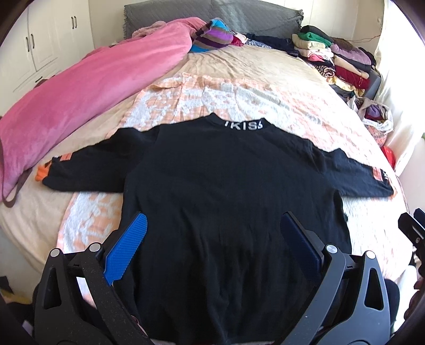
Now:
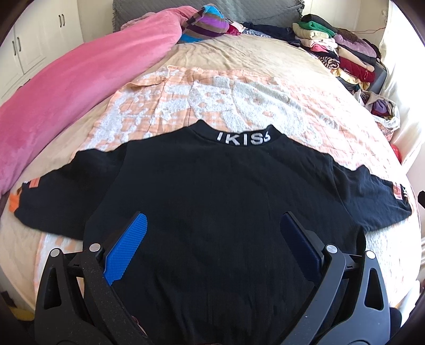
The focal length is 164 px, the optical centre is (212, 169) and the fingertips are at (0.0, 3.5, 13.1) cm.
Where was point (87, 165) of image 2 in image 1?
[130, 137]
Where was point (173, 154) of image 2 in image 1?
[194, 133]
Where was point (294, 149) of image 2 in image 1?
[281, 134]
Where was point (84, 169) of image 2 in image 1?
[126, 140]
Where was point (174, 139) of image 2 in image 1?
[194, 124]
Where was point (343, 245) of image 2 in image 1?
[322, 200]
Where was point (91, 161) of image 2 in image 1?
[132, 134]
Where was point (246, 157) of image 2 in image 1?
[245, 137]
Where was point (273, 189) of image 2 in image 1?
[264, 157]
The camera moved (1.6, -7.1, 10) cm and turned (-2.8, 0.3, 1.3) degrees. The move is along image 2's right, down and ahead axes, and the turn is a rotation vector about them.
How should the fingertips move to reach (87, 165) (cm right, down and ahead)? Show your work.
In image 1: (130, 137)
Lens distortion: too large to triangulate
Depth ≈ 20.3 cm
Right of the camera ≈ -19.6 cm
Down from the camera ≈ -0.6 cm
From the fingertips = (right, down, depth) − fingertips = (-19.6, -0.6, 20.3) − (0.0, 3.5, 13.1) = (-19.6, -4.1, 7.2) cm
Between the fingers? no
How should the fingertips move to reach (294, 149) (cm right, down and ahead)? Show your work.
In image 1: (281, 134)
Lens distortion: too large to triangulate
Depth ≈ 26.2 cm
Right of the camera ≈ 14.5 cm
Down from the camera ≈ -3.5 cm
From the fingertips = (right, down, depth) − fingertips = (14.5, -3.5, 26.2) − (0.0, 3.5, 13.1) = (14.5, -7.0, 13.1) cm
Between the fingers? no
